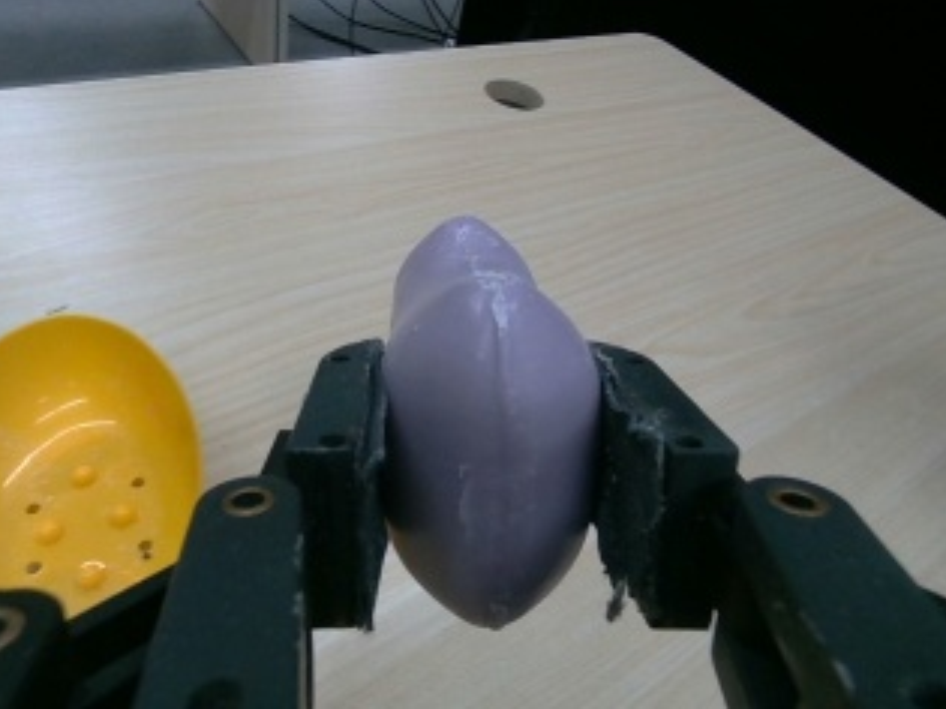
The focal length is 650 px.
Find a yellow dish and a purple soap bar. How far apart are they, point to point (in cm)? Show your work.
Yellow dish: pixel (52, 497), depth ≈ 21.4 cm
Purple soap bar: pixel (488, 362), depth ≈ 8.1 cm
Gap across the image ≈ 14.0 cm
Depth gap = 21.4 - 8.1 = 13.3 cm
Total distance = √(gap across the image² + depth gap²) = √(14.0² + 13.3²) = 19.3 cm
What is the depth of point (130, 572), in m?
0.203
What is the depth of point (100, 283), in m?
0.314
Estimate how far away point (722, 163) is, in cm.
52.2
